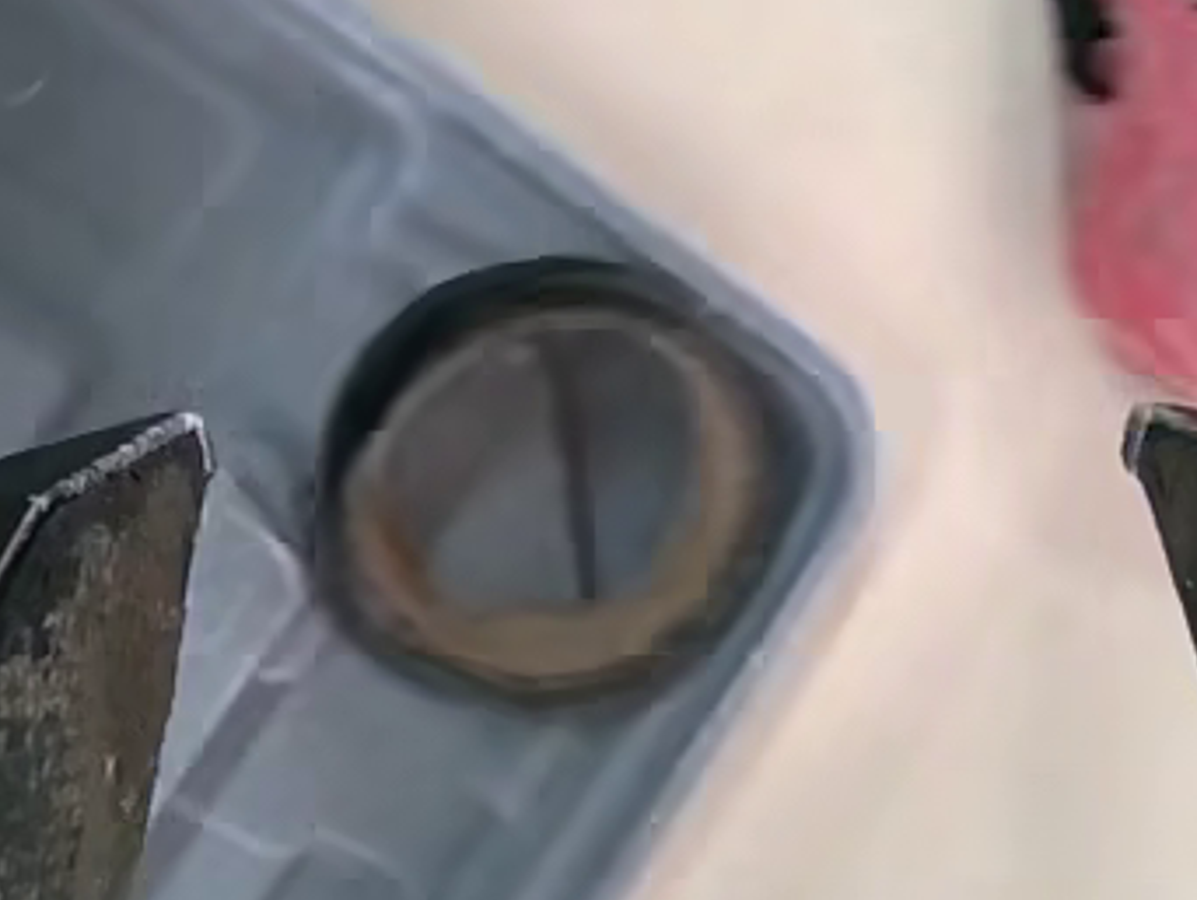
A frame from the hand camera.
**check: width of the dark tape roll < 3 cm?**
no

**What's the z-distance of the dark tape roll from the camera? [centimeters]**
The dark tape roll sits about 12.9 cm away.

